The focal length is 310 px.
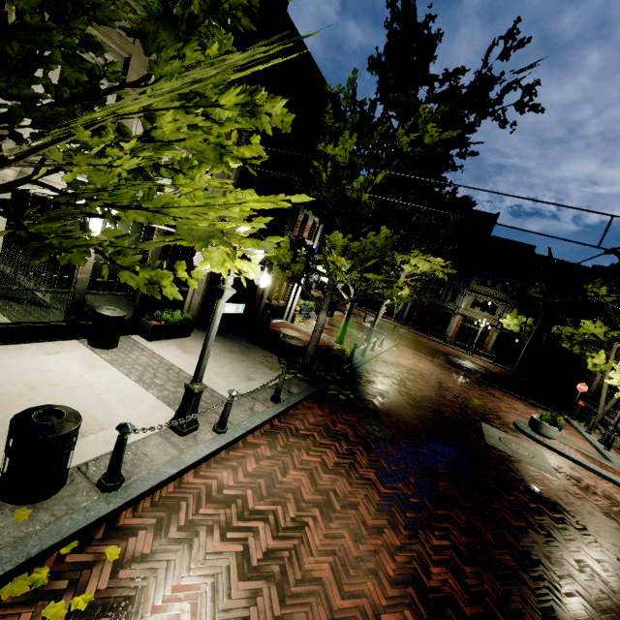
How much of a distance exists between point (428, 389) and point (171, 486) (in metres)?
11.7

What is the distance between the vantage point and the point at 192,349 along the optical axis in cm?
884

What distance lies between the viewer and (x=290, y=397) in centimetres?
795

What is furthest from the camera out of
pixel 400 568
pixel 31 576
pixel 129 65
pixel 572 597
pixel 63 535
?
pixel 129 65

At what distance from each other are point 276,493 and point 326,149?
23.5 feet

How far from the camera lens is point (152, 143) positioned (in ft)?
8.70

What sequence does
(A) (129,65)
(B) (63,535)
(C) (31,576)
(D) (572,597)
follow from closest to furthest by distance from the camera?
(C) (31,576)
(B) (63,535)
(D) (572,597)
(A) (129,65)

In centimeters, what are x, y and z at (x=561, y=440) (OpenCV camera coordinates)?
(1010, 523, 1245)

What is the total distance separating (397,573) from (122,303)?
7.94 metres

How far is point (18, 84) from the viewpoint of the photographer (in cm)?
164

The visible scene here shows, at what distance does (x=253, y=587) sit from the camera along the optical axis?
11.4 ft

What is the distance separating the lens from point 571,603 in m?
4.79

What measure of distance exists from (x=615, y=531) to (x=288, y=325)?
41.4ft

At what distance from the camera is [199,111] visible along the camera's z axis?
91.7 inches

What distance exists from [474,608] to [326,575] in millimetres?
2096

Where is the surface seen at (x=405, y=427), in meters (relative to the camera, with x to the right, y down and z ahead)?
(2.75, 3.39, 8.94)

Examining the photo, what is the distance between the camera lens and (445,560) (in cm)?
476

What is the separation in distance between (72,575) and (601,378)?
40155 mm

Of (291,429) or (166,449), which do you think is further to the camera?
(291,429)

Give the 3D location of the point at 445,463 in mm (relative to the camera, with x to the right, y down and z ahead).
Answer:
(3353, 3810, 7691)

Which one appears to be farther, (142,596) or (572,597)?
(572,597)

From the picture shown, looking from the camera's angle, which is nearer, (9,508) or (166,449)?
(9,508)

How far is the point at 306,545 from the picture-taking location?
4.20 metres
